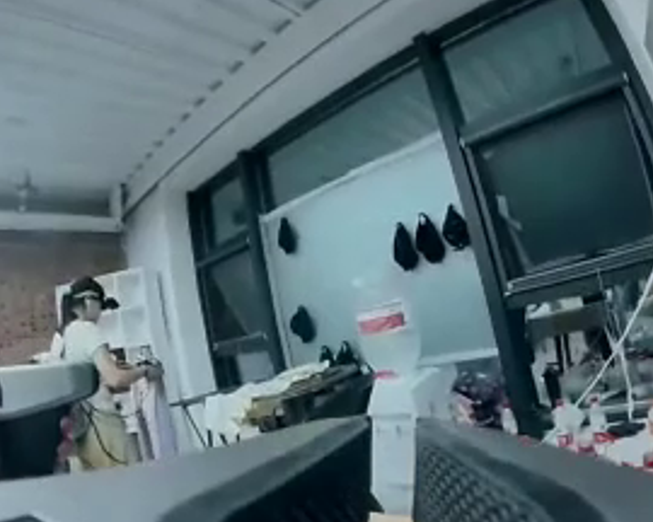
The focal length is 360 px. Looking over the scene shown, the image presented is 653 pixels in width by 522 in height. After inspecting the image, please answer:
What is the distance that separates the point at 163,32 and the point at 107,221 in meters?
2.550

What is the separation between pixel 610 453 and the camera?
98.7 centimetres

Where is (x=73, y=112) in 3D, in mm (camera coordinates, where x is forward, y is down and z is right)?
(2430, -1070, -1926)

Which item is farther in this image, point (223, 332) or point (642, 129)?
point (223, 332)

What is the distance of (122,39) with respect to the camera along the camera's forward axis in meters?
1.900

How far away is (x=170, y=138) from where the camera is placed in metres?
3.111

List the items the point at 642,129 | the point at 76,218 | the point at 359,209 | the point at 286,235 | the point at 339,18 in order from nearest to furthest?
the point at 642,129, the point at 339,18, the point at 359,209, the point at 286,235, the point at 76,218

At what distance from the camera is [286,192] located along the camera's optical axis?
286.5 centimetres

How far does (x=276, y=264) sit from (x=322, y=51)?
61.26 inches

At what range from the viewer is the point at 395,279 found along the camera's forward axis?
1.545 meters

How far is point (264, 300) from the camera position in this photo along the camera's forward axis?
2.843m

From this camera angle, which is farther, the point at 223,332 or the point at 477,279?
the point at 223,332

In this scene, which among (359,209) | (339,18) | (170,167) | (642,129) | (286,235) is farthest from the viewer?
(170,167)

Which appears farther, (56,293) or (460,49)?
(56,293)

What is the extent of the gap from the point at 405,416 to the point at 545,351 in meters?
0.859

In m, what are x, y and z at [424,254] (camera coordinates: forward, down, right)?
(1.967, -0.032, 0.538)

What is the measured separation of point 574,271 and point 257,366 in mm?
2539

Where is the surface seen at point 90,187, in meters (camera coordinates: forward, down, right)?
(3.681, -0.758, -2.559)

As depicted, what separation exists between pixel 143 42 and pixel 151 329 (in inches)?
93.72

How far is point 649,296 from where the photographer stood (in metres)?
1.342

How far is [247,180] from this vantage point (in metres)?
2.969

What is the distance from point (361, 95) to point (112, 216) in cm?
313.8

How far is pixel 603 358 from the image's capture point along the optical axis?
1451 mm
